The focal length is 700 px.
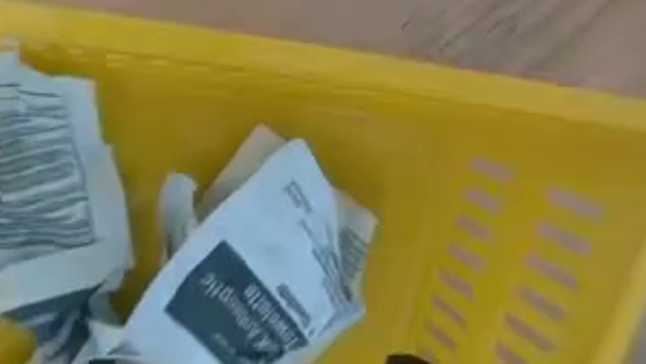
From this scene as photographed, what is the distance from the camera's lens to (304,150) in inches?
5.62

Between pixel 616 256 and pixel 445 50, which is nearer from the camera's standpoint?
pixel 616 256

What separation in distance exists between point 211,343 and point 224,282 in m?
0.014

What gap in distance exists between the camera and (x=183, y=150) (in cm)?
15.9

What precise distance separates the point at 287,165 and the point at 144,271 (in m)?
0.048

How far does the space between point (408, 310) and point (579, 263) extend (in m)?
0.052

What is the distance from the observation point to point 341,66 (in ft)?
0.353

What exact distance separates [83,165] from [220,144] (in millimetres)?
31

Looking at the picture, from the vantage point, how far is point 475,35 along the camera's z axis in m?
0.172

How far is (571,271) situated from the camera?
145mm

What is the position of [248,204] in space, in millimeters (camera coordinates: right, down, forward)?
(-15, 5, 138)

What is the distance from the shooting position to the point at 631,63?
18.5 centimetres

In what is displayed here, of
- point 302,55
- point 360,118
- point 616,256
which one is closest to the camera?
point 302,55

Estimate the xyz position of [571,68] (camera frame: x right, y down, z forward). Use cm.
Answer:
(5.6, -2.6, 18.1)

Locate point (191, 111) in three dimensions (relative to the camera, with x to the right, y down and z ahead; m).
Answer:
(-0.030, -0.016, 0.157)

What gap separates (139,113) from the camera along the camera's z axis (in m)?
0.153

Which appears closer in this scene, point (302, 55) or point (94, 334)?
point (302, 55)

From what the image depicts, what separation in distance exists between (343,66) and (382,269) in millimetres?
84

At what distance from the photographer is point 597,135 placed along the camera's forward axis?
132mm

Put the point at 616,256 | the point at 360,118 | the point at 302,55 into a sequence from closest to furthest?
the point at 302,55
the point at 616,256
the point at 360,118

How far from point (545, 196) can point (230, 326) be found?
6.8 centimetres

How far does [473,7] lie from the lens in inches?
6.69

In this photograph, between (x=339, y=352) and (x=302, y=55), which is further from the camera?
(x=339, y=352)
